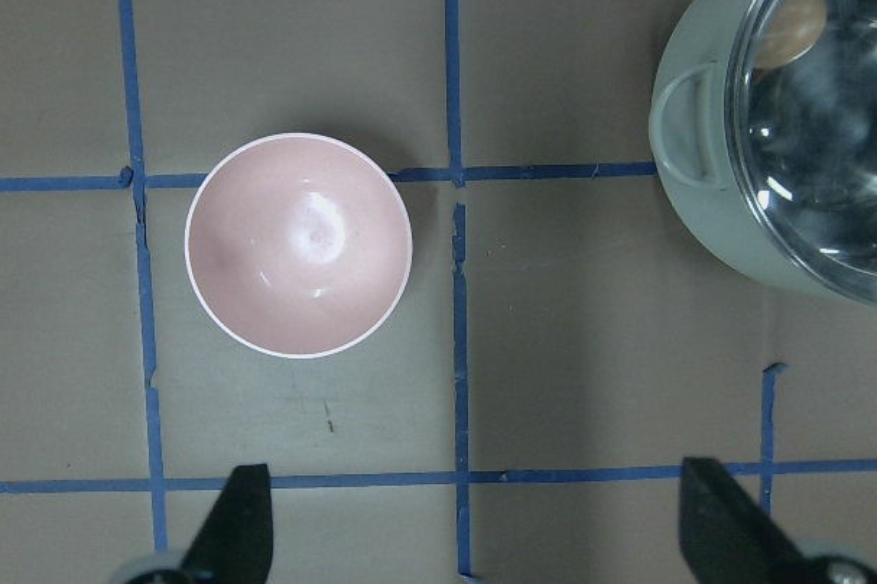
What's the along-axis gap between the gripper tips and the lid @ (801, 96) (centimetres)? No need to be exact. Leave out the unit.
32
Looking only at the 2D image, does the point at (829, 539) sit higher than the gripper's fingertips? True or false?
False.
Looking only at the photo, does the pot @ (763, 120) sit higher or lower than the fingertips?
Higher.
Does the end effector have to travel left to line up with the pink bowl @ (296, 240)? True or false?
True.
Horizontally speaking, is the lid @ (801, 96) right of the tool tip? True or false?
True.
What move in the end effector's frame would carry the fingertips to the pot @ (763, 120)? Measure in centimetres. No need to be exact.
right 22, up 10, forward 32
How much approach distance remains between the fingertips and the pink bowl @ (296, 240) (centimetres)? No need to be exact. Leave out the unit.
34
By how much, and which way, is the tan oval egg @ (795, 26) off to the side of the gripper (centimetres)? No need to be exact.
right 22
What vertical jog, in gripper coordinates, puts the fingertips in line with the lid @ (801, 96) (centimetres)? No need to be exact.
up 12
